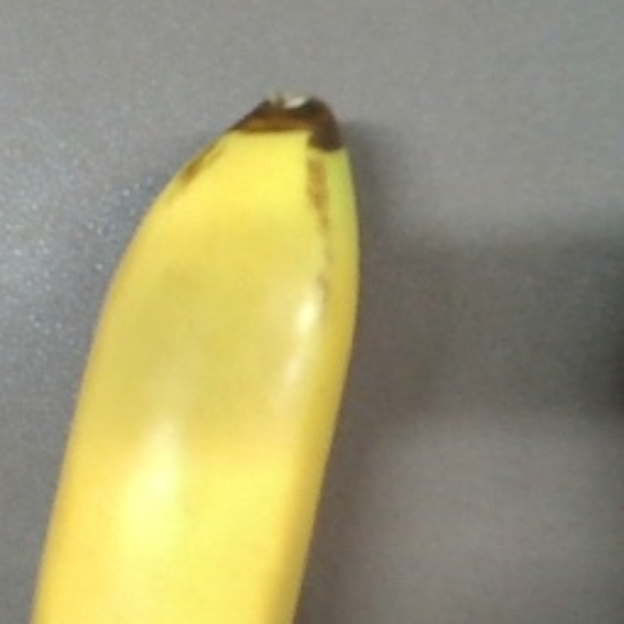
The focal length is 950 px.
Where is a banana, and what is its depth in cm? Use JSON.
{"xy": [196, 456], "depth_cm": 12.2}
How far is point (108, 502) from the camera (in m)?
0.125
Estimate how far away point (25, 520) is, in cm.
16.5
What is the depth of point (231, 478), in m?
0.123
